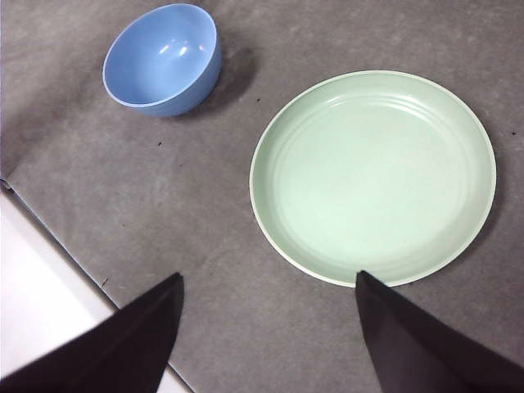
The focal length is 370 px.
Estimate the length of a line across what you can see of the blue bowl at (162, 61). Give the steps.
Physical size: about 12.9 cm
Edges: (102, 74), (219, 50)
Size in the image = sqrt((219 - 102)^2 + (74 - 50)^2) = 119 px
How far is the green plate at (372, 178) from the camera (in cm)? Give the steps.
Physical size: about 19.8 cm
Edges: (249, 180), (495, 175)
Size in the image = sqrt((495 - 249)^2 + (180 - 175)^2) = 246 px
Depth = focal length * physical size / size in the image = 370 * 19.8 / 246 = 29.8 cm
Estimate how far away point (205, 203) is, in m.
0.372
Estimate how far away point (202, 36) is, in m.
0.421
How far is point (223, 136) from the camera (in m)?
0.397
